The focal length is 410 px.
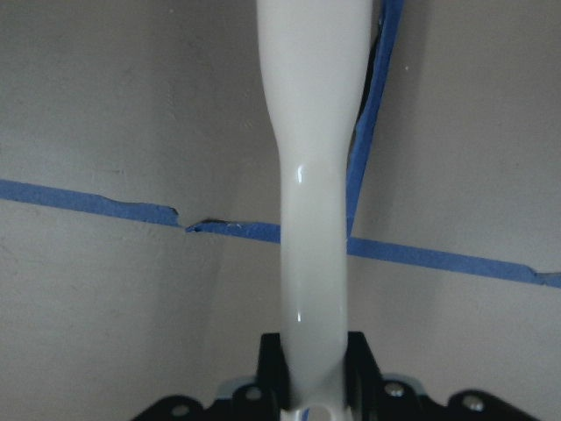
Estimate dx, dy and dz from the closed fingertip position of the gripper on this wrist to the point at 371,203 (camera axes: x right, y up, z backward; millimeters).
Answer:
(32, 62, -45)

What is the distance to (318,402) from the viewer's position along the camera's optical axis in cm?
13.3

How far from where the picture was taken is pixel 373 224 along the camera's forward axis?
208mm

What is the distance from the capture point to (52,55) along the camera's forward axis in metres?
0.184

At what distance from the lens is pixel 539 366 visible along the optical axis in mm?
234

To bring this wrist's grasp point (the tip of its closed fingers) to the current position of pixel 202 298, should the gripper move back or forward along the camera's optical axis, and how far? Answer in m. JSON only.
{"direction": "forward", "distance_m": 0.058}

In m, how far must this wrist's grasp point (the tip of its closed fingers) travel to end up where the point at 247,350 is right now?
0.077

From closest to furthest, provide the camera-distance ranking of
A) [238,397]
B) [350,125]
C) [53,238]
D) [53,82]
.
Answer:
[238,397] < [350,125] < [53,82] < [53,238]

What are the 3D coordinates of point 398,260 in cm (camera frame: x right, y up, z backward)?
(5.9, -2.8, -21.4)

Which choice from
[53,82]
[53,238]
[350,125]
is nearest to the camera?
[350,125]

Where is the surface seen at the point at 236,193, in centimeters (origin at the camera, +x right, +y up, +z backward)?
(-2.5, 0.7, -20.3)

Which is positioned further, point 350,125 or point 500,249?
point 500,249

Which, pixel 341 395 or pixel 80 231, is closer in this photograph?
pixel 341 395

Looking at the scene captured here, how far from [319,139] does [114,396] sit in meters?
0.200

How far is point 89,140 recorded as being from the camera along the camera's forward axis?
19.4cm

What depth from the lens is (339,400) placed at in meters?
0.135

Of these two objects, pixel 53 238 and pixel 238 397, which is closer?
pixel 238 397

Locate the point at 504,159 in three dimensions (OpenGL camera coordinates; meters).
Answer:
(0.108, 0.024, -0.200)

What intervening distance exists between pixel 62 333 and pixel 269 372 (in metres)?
0.152

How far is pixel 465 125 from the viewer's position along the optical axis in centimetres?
19.5

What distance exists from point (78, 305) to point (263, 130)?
5.39 inches

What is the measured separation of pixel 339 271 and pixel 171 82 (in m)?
0.119

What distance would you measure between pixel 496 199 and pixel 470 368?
0.331ft

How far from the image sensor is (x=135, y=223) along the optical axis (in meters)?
0.206

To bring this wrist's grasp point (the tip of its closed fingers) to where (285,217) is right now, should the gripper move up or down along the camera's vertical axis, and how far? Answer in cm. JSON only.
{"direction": "up", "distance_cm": 5.7}

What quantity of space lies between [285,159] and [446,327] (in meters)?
0.153

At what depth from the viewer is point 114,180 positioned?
0.200 meters
